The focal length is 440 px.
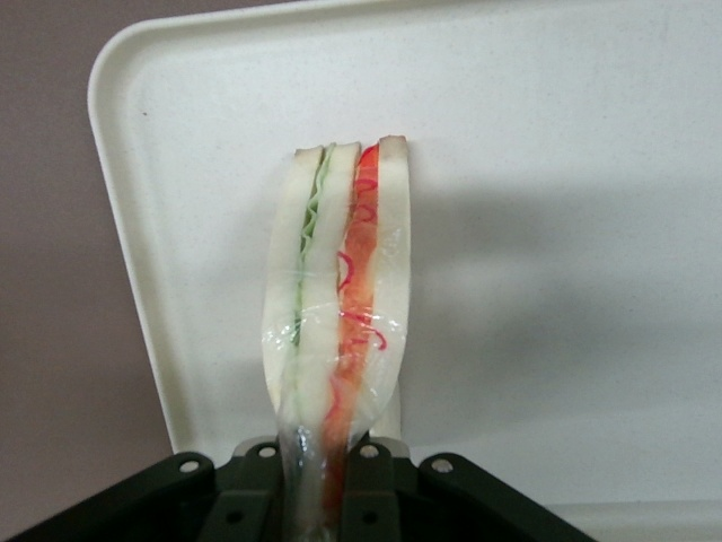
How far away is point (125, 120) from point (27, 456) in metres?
0.199

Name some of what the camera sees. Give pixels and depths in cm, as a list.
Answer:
- tray (564,169): 18.5 cm
- sandwich (339,294): 14.3 cm

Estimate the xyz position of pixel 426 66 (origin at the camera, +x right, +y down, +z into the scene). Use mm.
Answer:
(26, -85, 177)

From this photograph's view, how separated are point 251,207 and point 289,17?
78mm

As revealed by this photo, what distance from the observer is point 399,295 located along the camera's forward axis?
0.461 ft

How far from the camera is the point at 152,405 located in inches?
9.14

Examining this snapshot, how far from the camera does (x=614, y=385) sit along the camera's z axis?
21.2 cm

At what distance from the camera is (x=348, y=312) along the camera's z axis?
0.140 meters

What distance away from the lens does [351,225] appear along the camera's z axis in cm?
15.6

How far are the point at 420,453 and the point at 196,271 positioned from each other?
14.5 cm

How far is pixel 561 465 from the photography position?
22.6 cm

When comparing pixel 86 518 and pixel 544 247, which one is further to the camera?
pixel 544 247

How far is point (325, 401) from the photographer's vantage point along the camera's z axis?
0.413 feet

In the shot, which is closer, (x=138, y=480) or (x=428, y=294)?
(x=138, y=480)

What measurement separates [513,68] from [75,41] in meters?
0.184

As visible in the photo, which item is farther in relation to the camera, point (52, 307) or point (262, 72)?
point (52, 307)

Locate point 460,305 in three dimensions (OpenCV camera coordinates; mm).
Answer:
(45, 13, 204)

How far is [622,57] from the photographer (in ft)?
0.566
